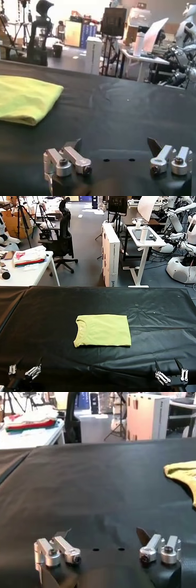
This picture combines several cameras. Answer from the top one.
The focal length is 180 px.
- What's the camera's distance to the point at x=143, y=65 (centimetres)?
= 155.7
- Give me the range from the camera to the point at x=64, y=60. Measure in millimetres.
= 4832
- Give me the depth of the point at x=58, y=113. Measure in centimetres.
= 39.3
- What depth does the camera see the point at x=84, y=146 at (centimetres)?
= 29.8
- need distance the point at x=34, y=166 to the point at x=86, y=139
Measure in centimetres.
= 10.2
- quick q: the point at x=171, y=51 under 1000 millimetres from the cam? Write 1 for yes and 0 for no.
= 0
